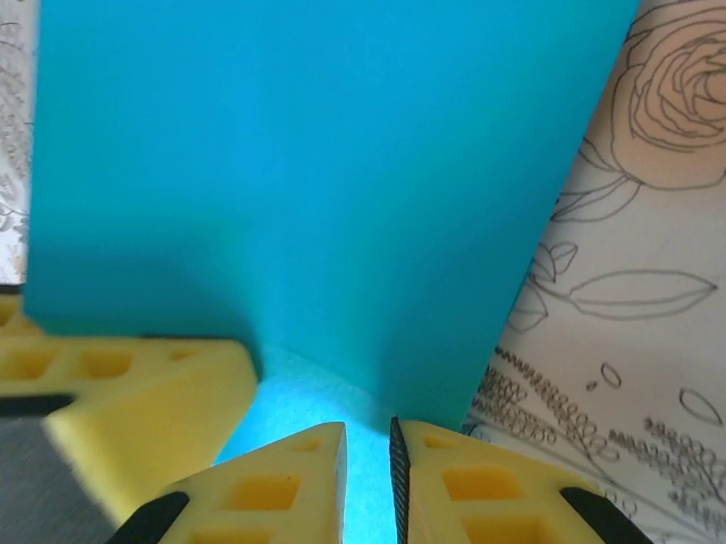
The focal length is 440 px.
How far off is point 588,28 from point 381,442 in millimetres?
85

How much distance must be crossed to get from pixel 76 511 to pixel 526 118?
3.84 inches

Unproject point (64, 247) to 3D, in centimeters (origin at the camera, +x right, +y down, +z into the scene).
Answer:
(-7.4, -0.6, 10.7)

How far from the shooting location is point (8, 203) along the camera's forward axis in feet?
0.740

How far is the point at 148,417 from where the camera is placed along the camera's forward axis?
0.079 metres

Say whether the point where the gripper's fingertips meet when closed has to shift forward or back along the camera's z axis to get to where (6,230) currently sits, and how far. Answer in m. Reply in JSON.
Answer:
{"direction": "forward", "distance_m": 0.144}

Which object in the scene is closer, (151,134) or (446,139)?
(446,139)

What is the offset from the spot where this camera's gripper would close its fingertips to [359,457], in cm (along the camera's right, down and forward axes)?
(-0.3, 0.6, 0.7)

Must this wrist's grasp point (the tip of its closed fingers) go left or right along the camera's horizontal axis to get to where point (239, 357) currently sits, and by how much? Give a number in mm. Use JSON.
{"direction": "left", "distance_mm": 29}

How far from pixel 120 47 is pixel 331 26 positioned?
0.049 m

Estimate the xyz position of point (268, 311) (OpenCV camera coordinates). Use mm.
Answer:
(-21, 9, 97)

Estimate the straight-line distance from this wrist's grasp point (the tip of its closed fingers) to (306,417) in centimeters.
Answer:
1.8

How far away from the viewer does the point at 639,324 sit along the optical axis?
0.074 meters

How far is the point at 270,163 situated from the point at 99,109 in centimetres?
4.6

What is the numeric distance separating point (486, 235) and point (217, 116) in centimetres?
5.7

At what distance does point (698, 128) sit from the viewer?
0.063m

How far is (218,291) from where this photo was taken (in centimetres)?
9.9

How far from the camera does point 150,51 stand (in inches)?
3.51

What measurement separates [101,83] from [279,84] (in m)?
0.046

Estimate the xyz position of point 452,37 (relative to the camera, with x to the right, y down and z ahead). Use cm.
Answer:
(1.3, -3.6, 6.9)

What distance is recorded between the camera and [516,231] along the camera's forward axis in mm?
75

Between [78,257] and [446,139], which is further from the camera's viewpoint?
[78,257]

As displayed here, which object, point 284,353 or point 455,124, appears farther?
point 284,353

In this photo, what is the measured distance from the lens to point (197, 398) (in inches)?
3.50

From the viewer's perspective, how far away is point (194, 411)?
3.48 inches
